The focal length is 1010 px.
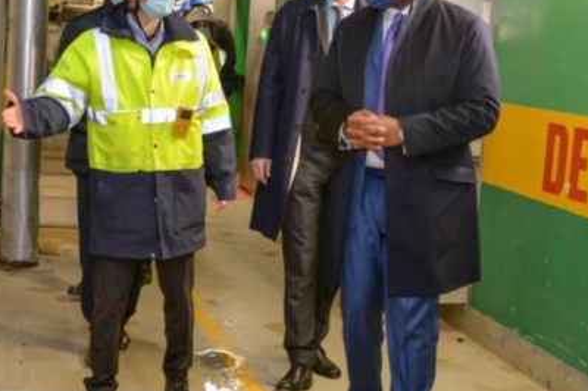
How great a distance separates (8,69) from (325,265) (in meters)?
3.31

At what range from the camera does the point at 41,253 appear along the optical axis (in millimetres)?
7054

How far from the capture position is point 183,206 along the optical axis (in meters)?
3.90

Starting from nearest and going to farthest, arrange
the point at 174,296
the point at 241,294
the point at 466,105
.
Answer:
the point at 466,105 → the point at 174,296 → the point at 241,294

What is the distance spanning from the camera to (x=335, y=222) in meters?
4.00

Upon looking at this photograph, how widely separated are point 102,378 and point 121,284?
0.39m

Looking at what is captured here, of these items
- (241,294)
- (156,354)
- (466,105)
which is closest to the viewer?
(466,105)

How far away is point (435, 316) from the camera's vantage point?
3531 millimetres

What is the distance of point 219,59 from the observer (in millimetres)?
8053

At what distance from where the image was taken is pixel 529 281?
509 centimetres

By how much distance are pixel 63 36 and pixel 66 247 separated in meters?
2.53

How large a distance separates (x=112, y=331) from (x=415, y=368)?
119 cm

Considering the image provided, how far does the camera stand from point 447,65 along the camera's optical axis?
11.3ft

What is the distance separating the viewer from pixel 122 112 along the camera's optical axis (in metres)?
3.76

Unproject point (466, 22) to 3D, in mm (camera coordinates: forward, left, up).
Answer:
(3466, -586, 587)

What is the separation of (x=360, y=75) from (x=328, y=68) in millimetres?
271

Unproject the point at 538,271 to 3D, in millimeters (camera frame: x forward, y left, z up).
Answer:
(5014, -1198, -371)

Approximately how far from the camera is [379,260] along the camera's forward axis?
3.64 m

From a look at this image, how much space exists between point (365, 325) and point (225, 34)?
4.47 meters

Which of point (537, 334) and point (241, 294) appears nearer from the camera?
point (537, 334)

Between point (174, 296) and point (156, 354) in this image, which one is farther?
point (156, 354)

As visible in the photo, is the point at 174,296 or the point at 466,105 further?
the point at 174,296

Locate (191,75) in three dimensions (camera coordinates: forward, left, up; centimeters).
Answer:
(390, 40, 46)
